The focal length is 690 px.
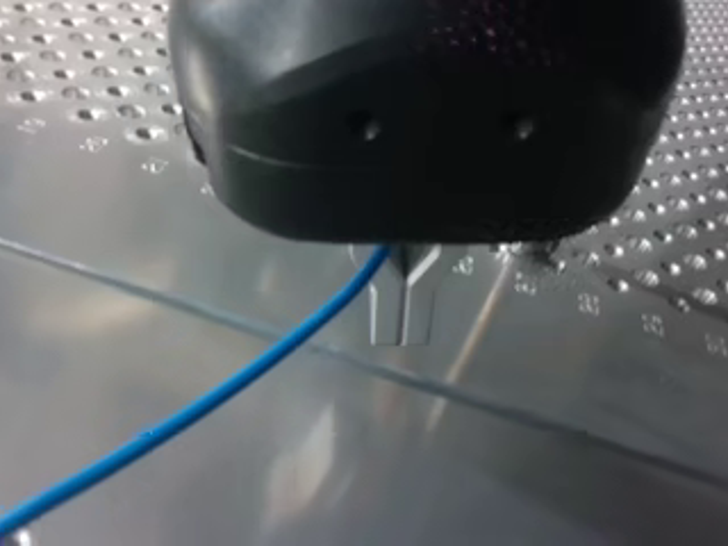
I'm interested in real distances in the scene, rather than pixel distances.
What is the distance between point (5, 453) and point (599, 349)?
0.151 m

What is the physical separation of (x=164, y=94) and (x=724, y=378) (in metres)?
0.205

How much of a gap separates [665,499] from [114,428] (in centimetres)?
12.4

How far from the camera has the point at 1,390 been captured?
0.139m

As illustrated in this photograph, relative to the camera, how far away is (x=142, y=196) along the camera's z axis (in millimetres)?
200

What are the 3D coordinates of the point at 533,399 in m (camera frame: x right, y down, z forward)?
(0.043, 0.032, 0.175)

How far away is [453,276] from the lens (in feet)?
0.677

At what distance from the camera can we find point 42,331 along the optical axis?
0.503ft

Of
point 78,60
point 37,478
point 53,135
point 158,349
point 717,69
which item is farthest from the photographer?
point 717,69

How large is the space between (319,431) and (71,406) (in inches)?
2.04

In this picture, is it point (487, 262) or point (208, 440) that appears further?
point (487, 262)

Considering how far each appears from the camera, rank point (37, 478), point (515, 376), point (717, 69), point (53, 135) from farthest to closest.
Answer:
point (717, 69) > point (53, 135) > point (515, 376) > point (37, 478)

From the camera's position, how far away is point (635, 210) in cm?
26.6

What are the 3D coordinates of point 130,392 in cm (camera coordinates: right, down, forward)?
(-5.0, 2.6, 14.6)

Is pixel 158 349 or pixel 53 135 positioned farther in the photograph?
pixel 53 135

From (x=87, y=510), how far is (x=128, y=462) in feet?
0.040

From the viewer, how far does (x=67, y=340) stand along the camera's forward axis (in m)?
0.153

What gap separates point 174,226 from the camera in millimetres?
193

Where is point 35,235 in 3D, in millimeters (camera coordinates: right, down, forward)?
(-84, -10, 176)

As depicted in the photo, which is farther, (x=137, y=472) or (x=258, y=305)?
(x=258, y=305)

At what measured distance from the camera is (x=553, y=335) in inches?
7.73

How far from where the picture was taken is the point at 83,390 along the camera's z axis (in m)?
0.144

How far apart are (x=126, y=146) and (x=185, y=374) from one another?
96 mm
